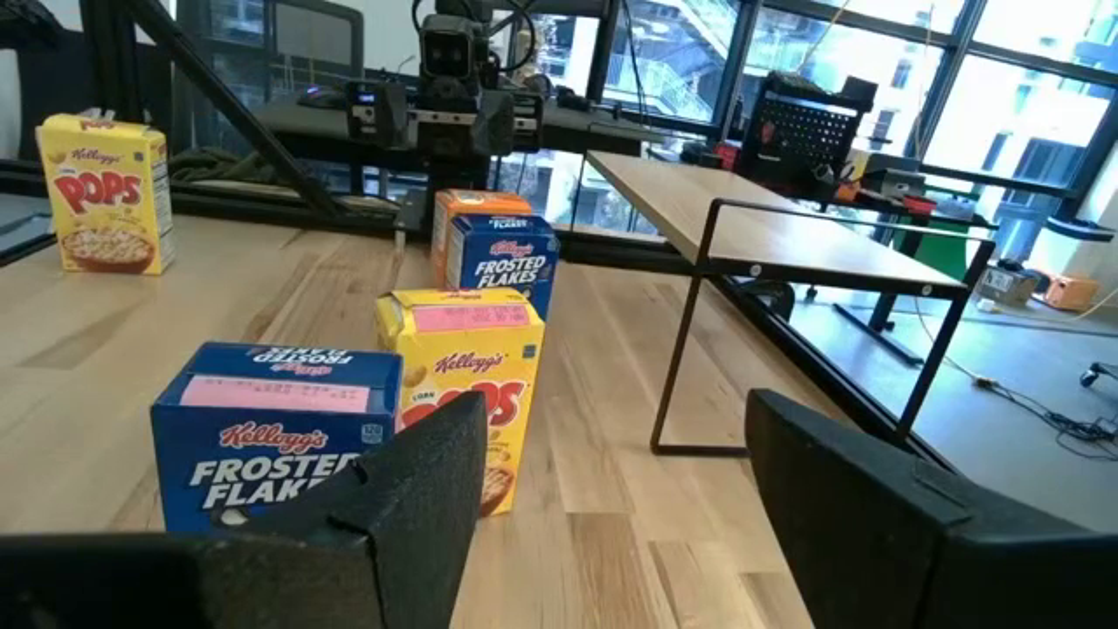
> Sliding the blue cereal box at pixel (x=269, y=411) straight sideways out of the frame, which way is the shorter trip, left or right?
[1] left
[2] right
[1]
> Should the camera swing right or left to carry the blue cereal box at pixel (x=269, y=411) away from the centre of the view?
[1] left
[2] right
[2]
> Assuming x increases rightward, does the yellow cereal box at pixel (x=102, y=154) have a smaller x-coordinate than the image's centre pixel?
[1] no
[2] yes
[2]
